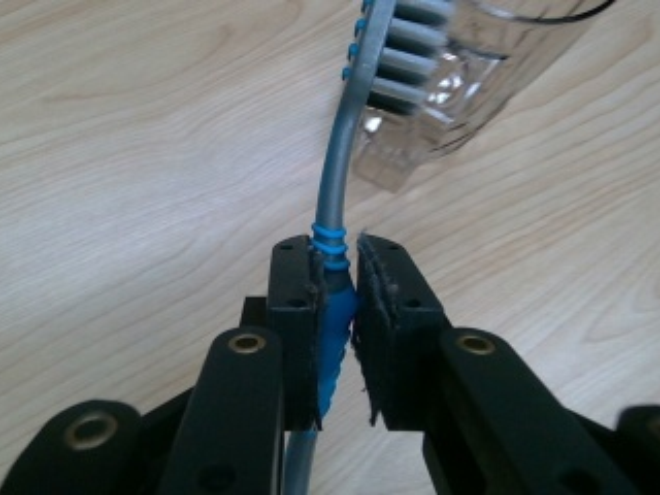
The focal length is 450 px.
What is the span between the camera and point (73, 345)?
179 mm

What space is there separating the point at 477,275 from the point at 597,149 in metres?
0.10

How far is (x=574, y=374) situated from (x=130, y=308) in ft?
0.67

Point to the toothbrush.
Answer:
[339,194]

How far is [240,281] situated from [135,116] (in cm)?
9.6

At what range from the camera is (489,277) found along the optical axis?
0.22 m

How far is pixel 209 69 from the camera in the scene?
22.1 cm

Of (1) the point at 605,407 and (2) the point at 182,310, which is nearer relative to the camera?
(2) the point at 182,310

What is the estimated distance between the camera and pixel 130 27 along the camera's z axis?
219 millimetres

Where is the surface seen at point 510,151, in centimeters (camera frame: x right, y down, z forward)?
(9.2, -5.0, 24.0)

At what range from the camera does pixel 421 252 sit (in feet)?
0.71

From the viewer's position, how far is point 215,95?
218 mm

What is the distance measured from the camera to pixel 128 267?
0.626ft

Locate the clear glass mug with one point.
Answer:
[460, 93]

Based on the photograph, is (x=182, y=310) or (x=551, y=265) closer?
(x=182, y=310)

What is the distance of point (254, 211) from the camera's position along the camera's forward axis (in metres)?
0.21

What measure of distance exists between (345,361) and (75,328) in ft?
0.38

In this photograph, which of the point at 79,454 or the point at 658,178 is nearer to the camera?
the point at 79,454

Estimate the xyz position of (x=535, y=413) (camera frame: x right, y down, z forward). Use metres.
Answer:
(0.024, 0.020, 0.056)
